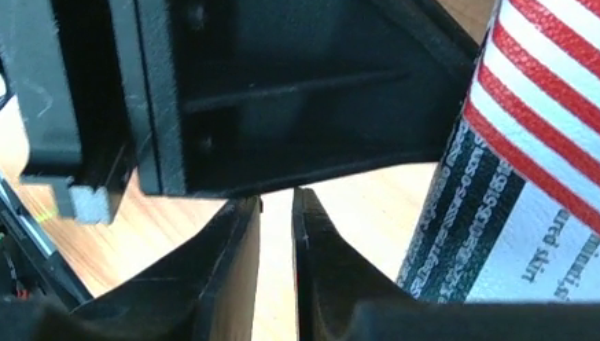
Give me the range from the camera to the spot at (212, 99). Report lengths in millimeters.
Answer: approx. 113 mm
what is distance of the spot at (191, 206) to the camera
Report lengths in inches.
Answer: approx. 11.6 in
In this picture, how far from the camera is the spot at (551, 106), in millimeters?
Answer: approx. 105 mm
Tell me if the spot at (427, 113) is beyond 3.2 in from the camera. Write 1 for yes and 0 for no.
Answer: 1
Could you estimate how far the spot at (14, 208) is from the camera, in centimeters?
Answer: approx. 46.8 cm
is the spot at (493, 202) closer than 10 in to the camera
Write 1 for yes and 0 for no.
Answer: 1
